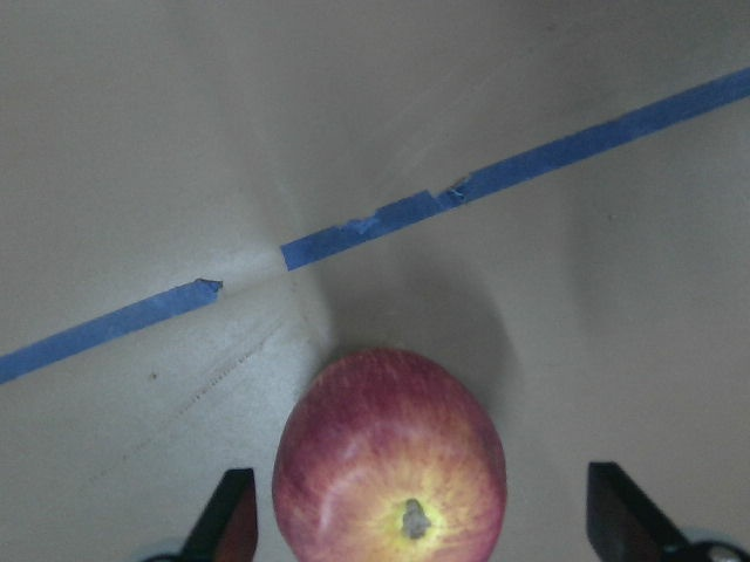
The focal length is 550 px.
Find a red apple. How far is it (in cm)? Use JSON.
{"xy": [389, 471], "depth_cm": 14.9}
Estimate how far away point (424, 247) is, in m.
0.202
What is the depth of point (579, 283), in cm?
20.5
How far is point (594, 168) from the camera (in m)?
0.198
